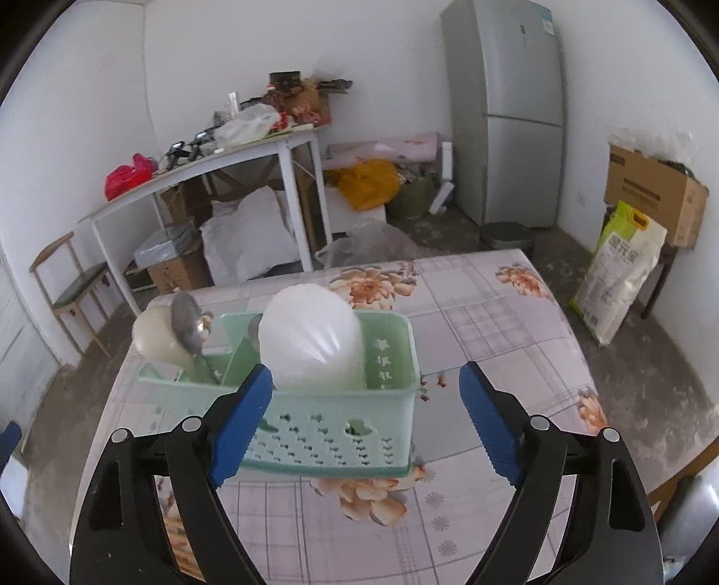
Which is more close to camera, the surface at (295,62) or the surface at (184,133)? surface at (295,62)
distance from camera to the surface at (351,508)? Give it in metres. 0.18
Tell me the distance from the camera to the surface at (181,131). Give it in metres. 1.56
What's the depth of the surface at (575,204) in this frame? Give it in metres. 1.33
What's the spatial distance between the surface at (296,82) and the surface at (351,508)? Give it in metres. 1.88
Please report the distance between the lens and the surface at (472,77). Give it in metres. 1.15
